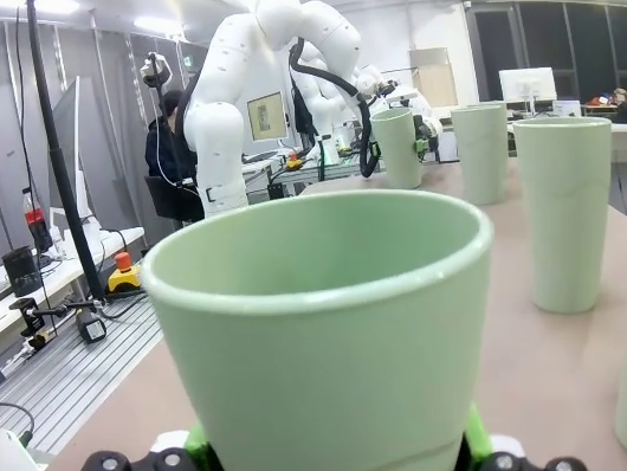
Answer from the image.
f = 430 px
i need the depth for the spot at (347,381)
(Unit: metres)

0.066 metres

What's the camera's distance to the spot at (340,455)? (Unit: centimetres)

7.2 centimetres

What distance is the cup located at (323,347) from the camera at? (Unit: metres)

0.063 metres

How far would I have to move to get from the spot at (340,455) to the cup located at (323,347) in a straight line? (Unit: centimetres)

2.6 centimetres

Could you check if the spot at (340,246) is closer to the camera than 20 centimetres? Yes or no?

Yes

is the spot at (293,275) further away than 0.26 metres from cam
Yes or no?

No

